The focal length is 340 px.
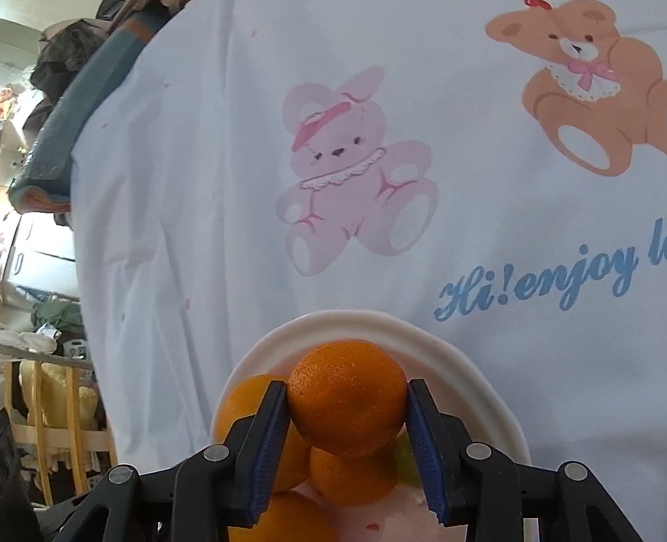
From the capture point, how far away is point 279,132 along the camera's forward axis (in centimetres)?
24.6

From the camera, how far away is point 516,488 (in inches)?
2.13

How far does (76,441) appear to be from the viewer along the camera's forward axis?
1030 millimetres

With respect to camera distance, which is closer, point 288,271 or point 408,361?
point 408,361

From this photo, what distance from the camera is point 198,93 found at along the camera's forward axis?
0.33m

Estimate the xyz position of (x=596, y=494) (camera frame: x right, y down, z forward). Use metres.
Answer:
(0.060, 0.049, 0.045)

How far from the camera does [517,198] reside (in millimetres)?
133

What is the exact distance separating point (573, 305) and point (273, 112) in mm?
252

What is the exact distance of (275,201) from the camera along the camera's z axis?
0.762 ft

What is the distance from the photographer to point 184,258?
274 millimetres

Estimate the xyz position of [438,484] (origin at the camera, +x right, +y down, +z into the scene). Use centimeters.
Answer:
(2.4, 4.9, 6.3)

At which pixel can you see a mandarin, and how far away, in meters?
(347, 404), 0.101 meters

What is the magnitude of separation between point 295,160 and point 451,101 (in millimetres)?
116

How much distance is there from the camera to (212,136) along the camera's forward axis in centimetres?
29.1

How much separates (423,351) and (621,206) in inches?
4.36

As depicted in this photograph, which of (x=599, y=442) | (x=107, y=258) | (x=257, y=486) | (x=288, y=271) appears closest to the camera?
(x=257, y=486)

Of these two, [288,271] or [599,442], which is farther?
[288,271]

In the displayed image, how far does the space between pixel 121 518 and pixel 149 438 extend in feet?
0.81
